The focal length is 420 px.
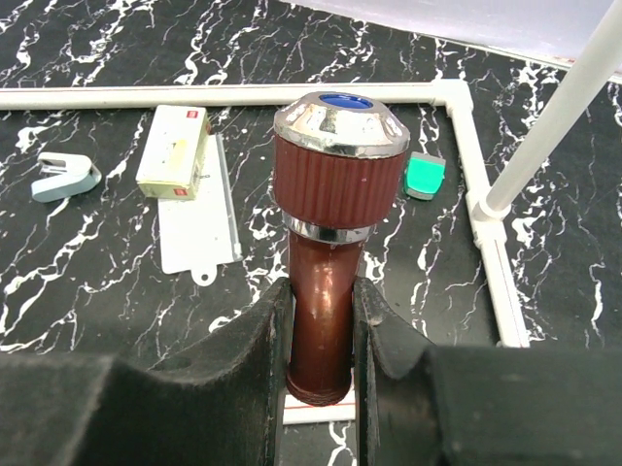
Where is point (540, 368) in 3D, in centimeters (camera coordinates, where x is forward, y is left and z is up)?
(3.2, -1.8, -1.1)

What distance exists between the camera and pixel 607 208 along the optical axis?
48.6 cm

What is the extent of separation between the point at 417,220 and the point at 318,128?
0.395m

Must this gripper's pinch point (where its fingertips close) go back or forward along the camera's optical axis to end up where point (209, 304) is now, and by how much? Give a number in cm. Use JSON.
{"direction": "forward", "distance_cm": 29.0}

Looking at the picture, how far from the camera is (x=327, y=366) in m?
0.126

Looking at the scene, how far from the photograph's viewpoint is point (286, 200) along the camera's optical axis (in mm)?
118

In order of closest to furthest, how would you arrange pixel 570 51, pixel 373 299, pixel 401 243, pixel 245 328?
pixel 245 328
pixel 373 299
pixel 401 243
pixel 570 51

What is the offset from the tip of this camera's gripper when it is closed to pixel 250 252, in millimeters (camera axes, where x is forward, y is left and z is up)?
(316, 69, -3)

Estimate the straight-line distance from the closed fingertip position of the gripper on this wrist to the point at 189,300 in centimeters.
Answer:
32.4

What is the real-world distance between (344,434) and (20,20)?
0.698 metres

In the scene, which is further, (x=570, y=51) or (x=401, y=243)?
(x=570, y=51)

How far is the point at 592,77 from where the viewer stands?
263 millimetres

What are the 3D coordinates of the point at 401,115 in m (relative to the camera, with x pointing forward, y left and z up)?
(0.551, -0.121, 0.156)

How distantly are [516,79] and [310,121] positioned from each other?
0.591m

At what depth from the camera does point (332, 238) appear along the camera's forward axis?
11.8 cm

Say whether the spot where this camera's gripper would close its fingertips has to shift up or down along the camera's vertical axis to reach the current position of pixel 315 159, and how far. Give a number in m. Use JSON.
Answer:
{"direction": "up", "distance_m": 0.038}

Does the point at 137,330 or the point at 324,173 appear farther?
the point at 137,330

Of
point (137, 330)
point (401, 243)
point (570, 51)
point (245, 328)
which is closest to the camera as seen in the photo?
point (245, 328)

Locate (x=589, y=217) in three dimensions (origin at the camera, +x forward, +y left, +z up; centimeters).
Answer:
(48.0, -33.6, 1.8)

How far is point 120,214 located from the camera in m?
0.487

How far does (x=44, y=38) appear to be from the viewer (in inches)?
24.08

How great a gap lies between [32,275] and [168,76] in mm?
300

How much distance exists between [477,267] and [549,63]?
1.192 ft

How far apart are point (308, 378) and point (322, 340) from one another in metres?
0.012

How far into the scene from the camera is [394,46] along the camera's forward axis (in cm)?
61.0

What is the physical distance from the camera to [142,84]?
1.883ft

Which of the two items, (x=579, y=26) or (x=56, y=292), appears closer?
(x=56, y=292)
